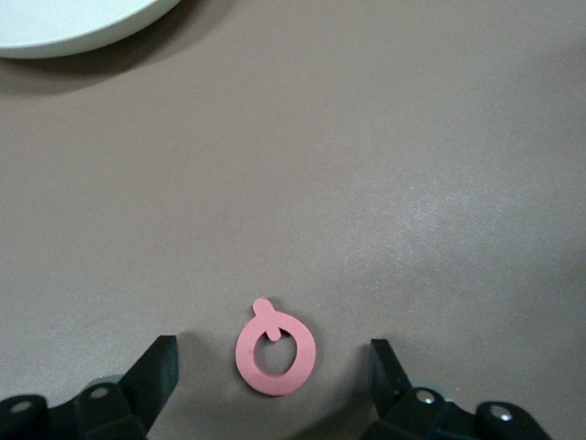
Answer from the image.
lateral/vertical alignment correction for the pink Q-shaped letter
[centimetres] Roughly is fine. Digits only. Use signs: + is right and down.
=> 0, -2
